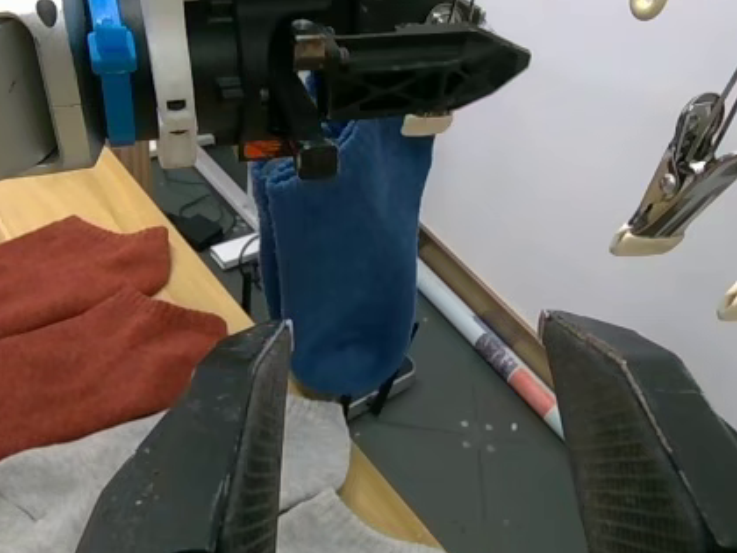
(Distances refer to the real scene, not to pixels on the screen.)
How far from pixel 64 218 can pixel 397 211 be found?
0.287 metres

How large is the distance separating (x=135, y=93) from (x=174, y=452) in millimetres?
163

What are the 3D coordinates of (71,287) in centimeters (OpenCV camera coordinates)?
(-20.0, 0.7, 45.7)

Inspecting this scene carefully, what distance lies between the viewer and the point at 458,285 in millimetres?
1439

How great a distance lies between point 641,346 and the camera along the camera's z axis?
0.082m

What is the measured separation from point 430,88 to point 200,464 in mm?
187

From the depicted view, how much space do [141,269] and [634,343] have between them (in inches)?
17.40

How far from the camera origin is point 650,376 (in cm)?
7.5

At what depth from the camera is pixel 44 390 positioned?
0.385m

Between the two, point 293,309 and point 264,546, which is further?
point 293,309

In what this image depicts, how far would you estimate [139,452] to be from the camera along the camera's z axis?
0.228 feet

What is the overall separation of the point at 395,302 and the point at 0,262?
0.275 m

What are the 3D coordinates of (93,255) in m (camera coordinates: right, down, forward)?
(-0.195, -0.015, 0.484)

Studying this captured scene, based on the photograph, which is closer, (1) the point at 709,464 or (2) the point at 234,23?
(1) the point at 709,464

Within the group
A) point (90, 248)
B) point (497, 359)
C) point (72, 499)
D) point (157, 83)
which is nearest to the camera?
point (157, 83)

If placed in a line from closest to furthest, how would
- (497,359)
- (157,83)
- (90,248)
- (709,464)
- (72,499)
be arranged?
(709,464) → (157,83) → (72,499) → (90,248) → (497,359)

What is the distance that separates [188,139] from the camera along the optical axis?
0.706 feet

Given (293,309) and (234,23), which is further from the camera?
(293,309)

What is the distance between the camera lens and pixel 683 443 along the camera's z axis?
0.218 ft

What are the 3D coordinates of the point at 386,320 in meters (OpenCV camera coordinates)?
(0.011, 0.026, 0.411)

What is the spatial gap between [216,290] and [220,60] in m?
0.295

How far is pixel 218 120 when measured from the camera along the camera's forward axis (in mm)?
220

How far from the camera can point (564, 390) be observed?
97 millimetres
